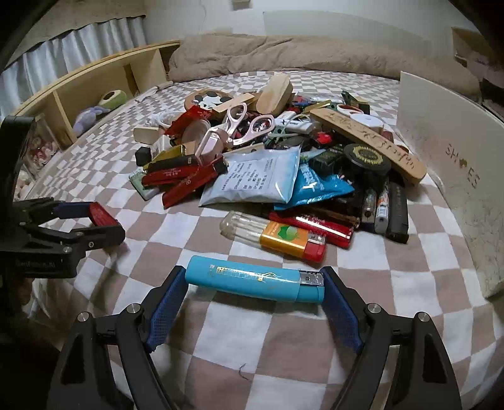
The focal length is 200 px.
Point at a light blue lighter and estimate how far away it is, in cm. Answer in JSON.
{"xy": [275, 284], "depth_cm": 9.9}
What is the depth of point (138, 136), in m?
0.349
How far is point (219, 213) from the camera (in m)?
0.174
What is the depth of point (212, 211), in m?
0.176
